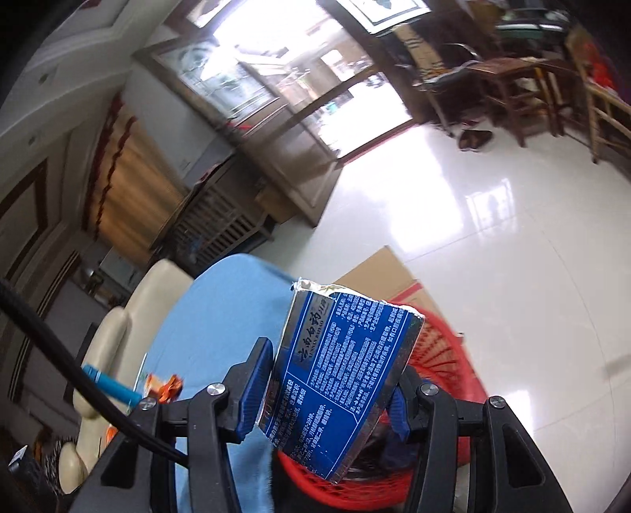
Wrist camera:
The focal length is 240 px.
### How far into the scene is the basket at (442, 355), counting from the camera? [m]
0.215 meters.

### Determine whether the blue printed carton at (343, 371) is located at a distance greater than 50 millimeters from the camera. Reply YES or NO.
YES.

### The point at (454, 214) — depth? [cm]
101.7 centimeters.

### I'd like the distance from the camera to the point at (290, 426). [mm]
98 millimeters.

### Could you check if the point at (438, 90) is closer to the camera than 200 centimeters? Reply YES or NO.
YES.

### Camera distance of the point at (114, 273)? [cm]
345.8 centimeters.

